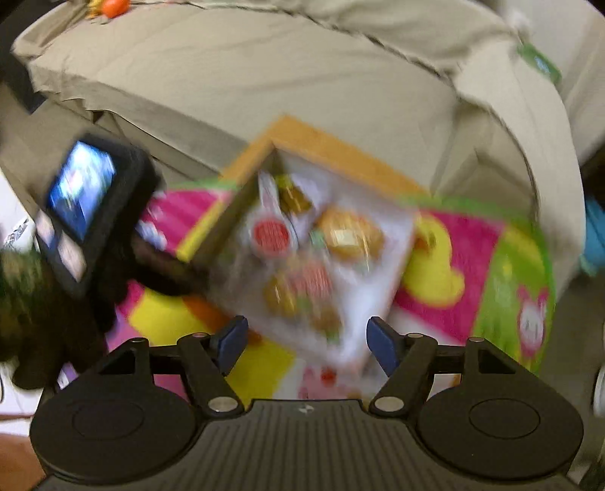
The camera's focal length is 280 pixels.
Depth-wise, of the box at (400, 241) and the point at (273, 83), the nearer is the box at (400, 241).
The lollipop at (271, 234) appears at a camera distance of 12.4 in.
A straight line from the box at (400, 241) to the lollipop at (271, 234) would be 6.3 in long.
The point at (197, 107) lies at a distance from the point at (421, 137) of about 20.2 in.
